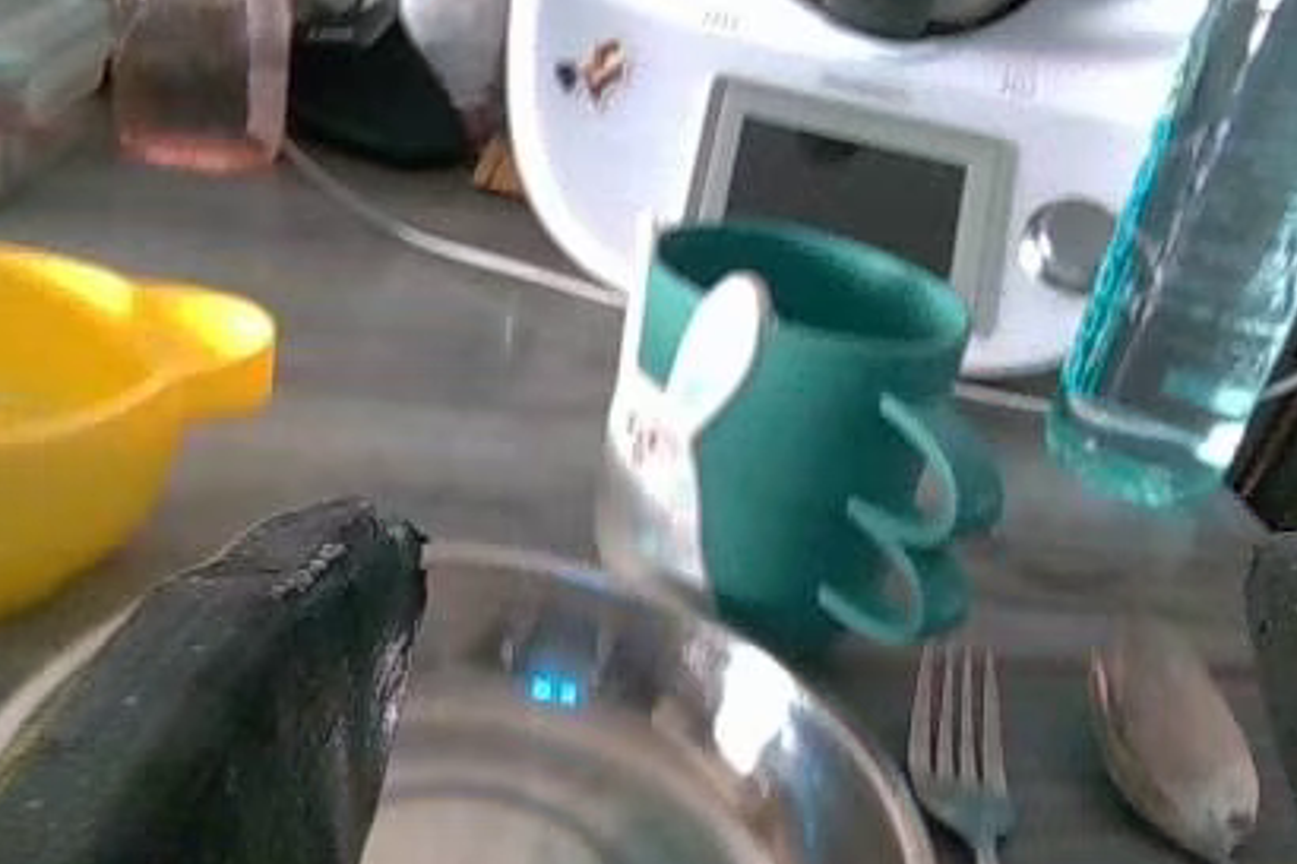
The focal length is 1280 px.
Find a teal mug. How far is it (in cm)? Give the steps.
Location: (798, 469)
Edge pixels: (611, 404), (997, 475)
Span in the image = √((997 - 611)² + (475 - 404)²) = 392 px
True span ≈ 9.1 cm
Distance from the camera = focal length × true span / span in the image = 1280 × 9.1 / 392 = 29.7 cm
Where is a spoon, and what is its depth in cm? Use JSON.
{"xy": [1178, 754], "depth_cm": 30.3}
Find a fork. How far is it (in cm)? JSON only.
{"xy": [960, 732], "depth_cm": 30.8}
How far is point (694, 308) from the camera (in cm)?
27.8
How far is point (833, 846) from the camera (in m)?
0.242
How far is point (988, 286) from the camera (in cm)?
49.8
